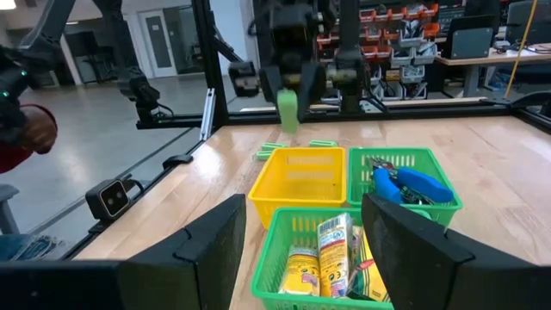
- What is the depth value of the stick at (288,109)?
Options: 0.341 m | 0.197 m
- 0.341 m
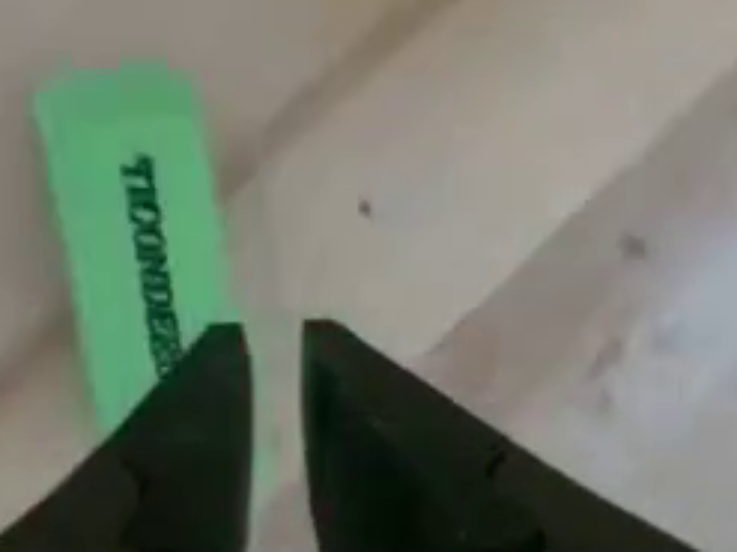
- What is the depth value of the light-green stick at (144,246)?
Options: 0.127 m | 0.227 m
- 0.127 m
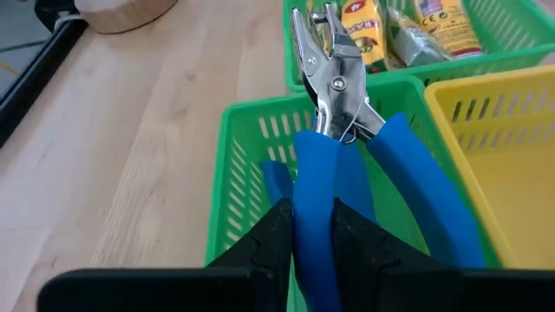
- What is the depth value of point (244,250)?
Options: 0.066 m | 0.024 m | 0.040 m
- 0.066 m
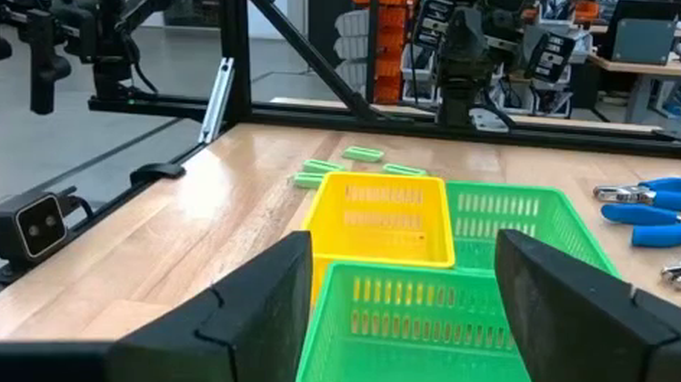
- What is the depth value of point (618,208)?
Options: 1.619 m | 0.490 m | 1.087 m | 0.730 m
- 0.490 m
